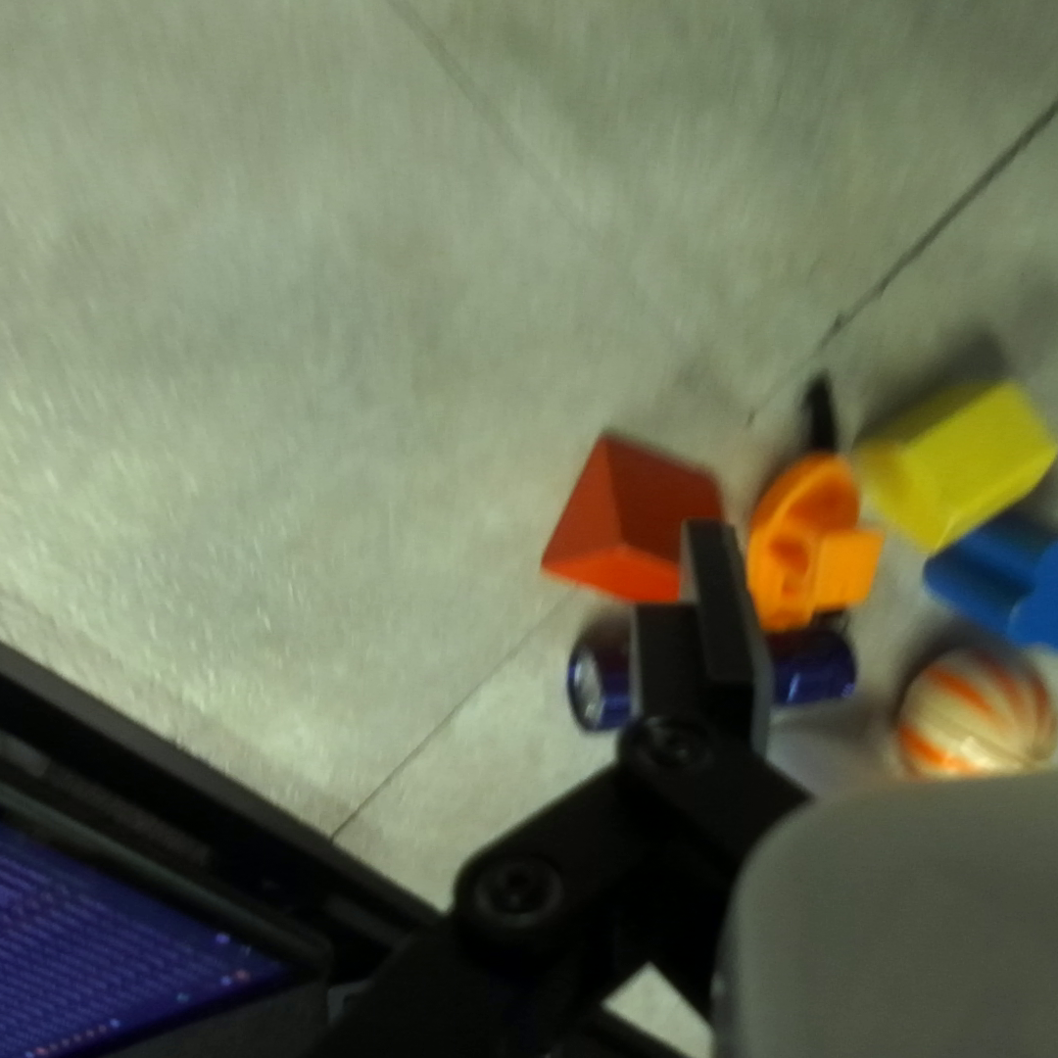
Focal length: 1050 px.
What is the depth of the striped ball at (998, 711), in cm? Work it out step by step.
Physical span ≈ 5.0 cm
Edge pixels: (895, 717), (1056, 708)
Span in the image = √((1056 - 895)² + (717 - 708)²) = 161 px
Distance from the camera = focal length · physical span / span in the image = 1050 · 5.0 / 161 = 32.6 cm
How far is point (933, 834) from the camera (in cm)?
7.7
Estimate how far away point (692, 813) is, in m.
0.098
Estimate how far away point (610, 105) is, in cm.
25.5
